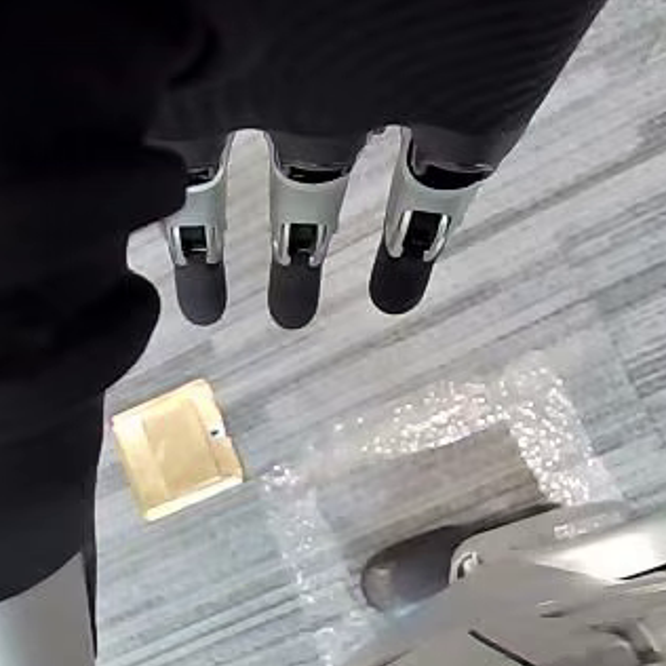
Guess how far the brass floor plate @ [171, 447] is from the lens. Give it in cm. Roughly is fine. 64 centimetres.
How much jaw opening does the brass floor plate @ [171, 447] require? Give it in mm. 112 millimetres.
